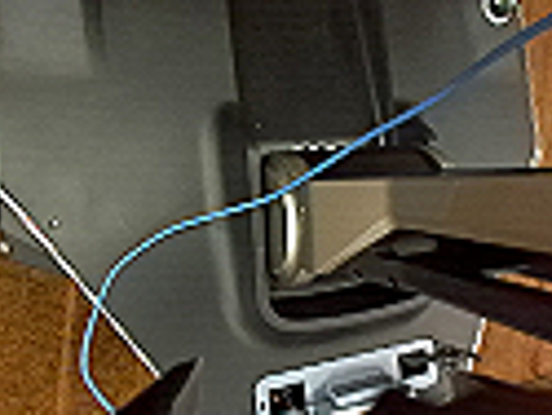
From where this photo was taken, how far away is the surface at (x=518, y=315)? -> Somewhere near 178 mm.
Tell me the distance from the viewpoint to the surface at (x=11, y=37). -> 341 mm, roughly.
How much distance lies between the surface at (x=518, y=315) and the surface at (x=306, y=355), point to point? -> Straight line: 263 mm.
How far from the camera would you say the surface at (x=152, y=200) is? -> It's about 367 mm away.
camera to the surface at (x=165, y=342) distance pls -> 361 mm or so.
how far the surface at (x=165, y=342) from the surface at (x=130, y=284) -> About 62 mm.
